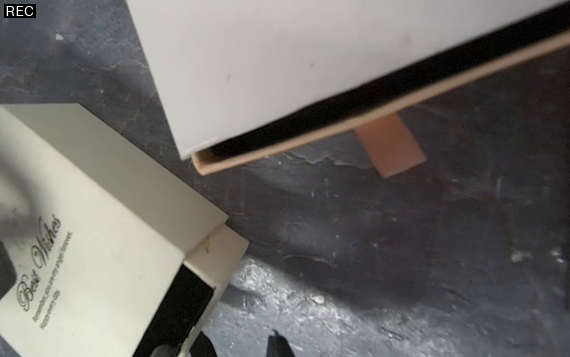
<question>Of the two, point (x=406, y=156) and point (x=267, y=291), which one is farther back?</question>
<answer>point (x=267, y=291)</answer>
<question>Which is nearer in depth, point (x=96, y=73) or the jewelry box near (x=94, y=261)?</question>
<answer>jewelry box near (x=94, y=261)</answer>
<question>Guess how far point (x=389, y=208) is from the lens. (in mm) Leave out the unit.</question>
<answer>116</answer>
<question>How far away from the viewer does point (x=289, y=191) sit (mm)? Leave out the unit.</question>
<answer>121</answer>
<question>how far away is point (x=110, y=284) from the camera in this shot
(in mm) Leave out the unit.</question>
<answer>102</answer>
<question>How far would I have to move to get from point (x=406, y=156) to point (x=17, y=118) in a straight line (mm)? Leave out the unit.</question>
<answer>119</answer>
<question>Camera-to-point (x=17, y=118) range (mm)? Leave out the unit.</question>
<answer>101</answer>
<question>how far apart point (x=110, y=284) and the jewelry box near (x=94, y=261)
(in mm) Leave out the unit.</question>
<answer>9</answer>
